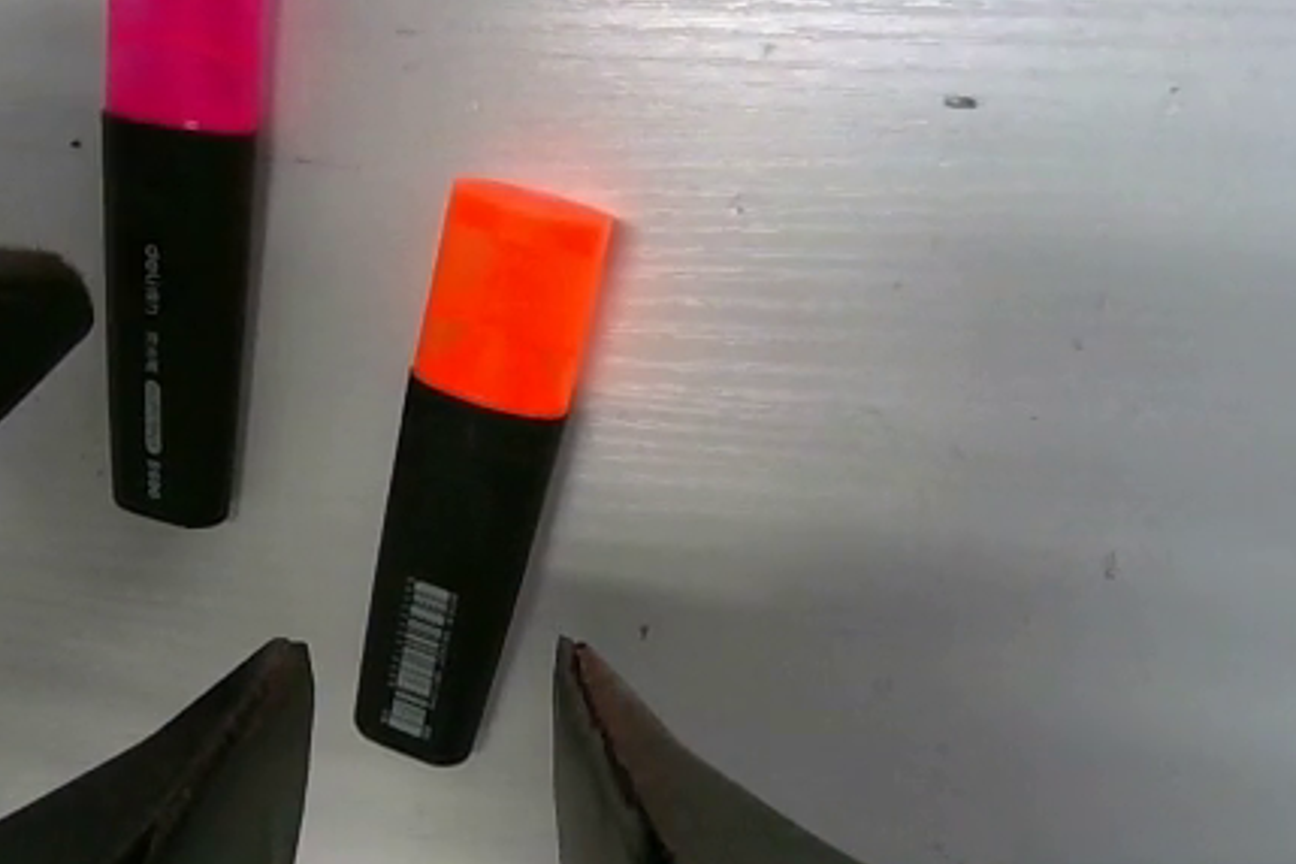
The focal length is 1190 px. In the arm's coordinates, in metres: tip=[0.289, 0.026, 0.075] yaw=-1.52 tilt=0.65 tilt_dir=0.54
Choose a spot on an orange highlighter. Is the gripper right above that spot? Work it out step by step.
Orange highlighter: at (524, 258)
Where the gripper would land: (570, 516)
Gap right in the image ≈ -0.005 m
Gap up in the image ≈ 0.045 m
Image right, in the arm's axes = (cos(yaw), sin(yaw)) = (cos(-1.52), sin(-1.52)) = (0.051, -0.999)
Image up, in the arm's axes = (-sin(yaw), cos(yaw)) = (0.999, 0.051)
Move = gap right × image right + gap up × image up = -0.005 × (0.051, -0.999) + 0.045 × (0.999, 0.051) = (0.045, 0.007) m
New position = tip + move = (0.289, 0.026) + (0.045, 0.007) = (0.334, 0.033) m
Distance to move = √(0.045² + 0.007²) = 0.046 m
Lined up (within 0.02 m)? 0.046 ≥ 0.02, so no
